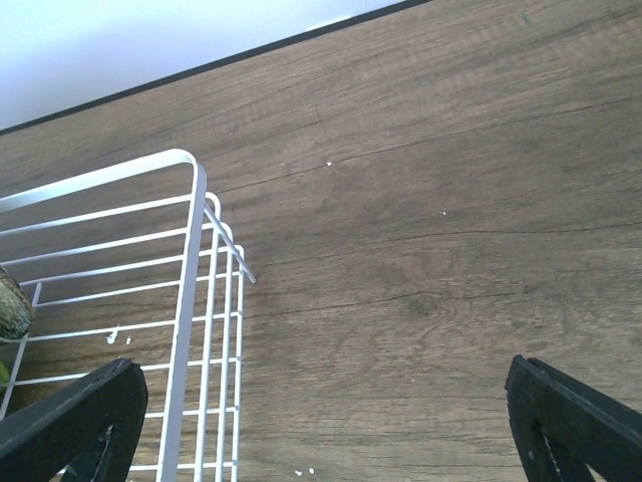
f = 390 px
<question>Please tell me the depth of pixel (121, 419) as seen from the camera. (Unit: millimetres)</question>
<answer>85 millimetres</answer>
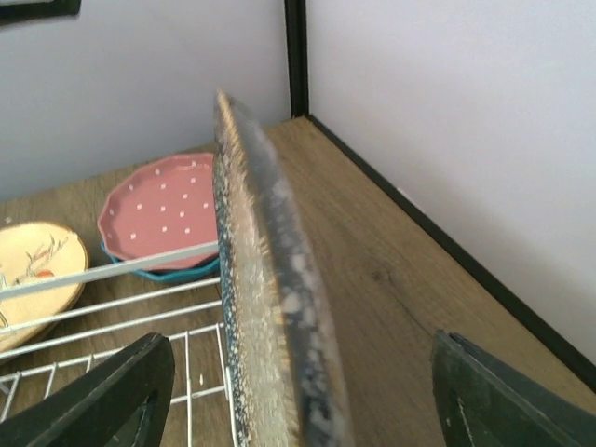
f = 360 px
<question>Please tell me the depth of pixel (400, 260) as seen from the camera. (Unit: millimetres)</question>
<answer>428 millimetres</answer>
